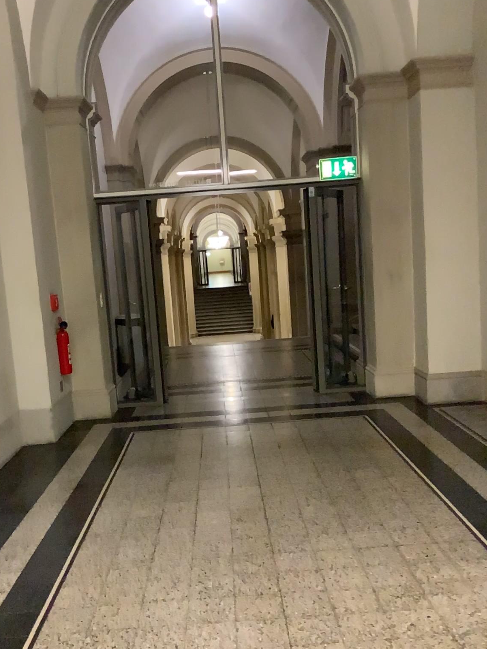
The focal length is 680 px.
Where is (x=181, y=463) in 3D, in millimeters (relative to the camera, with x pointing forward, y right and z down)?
(4840, -446, 1001)

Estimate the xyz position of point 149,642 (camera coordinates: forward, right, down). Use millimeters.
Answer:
(2593, -364, 1233)

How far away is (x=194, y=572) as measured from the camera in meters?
3.16

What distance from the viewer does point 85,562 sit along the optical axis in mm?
3316

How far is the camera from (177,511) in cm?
394

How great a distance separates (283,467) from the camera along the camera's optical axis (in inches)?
183

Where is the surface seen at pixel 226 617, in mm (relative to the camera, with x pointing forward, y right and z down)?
(2761, -72, 1201)

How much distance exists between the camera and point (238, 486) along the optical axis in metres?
4.32

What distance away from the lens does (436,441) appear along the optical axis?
16.3 feet

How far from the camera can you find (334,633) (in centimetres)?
260

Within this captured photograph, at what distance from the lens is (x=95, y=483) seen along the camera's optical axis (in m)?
4.53

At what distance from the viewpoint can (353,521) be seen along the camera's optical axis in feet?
12.0

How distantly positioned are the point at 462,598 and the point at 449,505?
0.98 m
